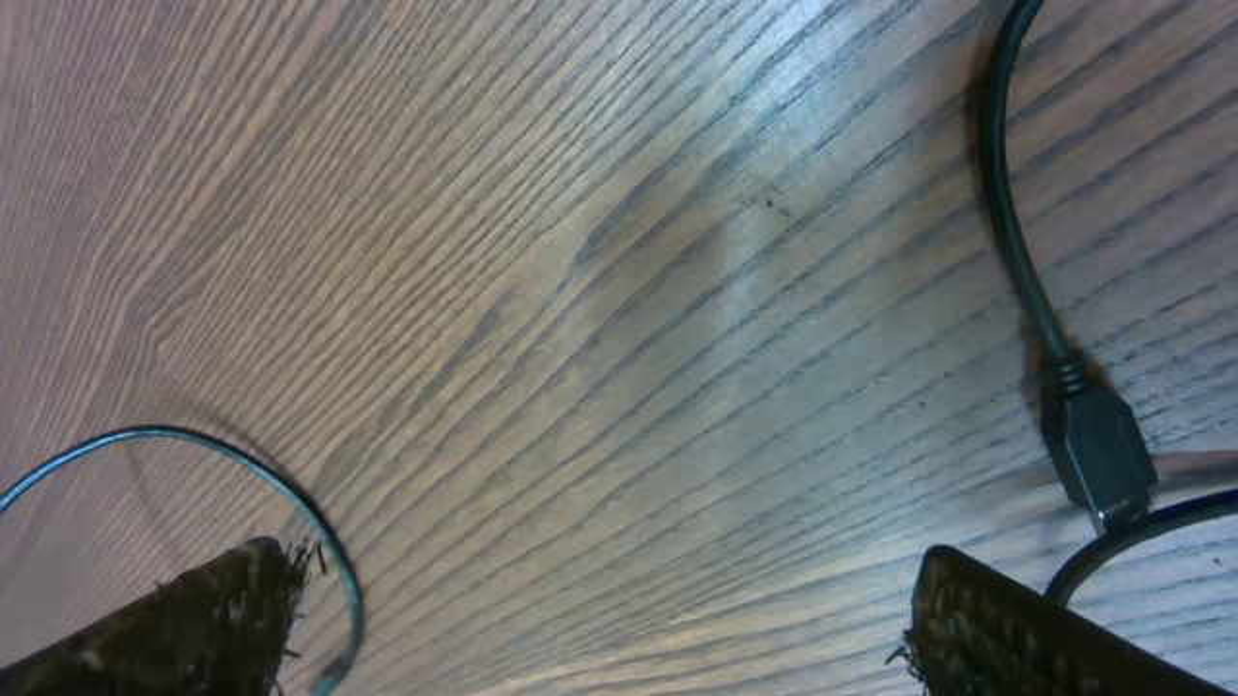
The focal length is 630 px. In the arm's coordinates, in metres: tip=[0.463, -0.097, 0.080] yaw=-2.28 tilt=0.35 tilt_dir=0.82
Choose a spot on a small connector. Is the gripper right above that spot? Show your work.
Small connector: at (1090, 426)
Going straight down, the gripper lands at: (725, 356)
Gap right in the picture ≈ 0.080 m
Gap up in the picture ≈ 0.002 m
Picture right, in the arm's axes = (cos(yaw), sin(yaw)) = (cos(-2.28), sin(-2.28)) = (-0.651, -0.759)
Picture up, in the arm's axes = (-sin(yaw), cos(yaw)) = (0.759, -0.651)
Move = gap right * picture right + gap up * picture up = 0.080 * (-0.651, -0.759) + 0.002 * (0.759, -0.651) = (-0.051, -0.062) m
New position = tip + move = (0.463, -0.097) + (-0.051, -0.062) = (0.412, -0.159) m
Length of the move = sqrt((-0.051)^2 + (-0.062)^2) = 0.080 m
Lined up (within 0.02 m)? 0.080 >= 0.02, so no
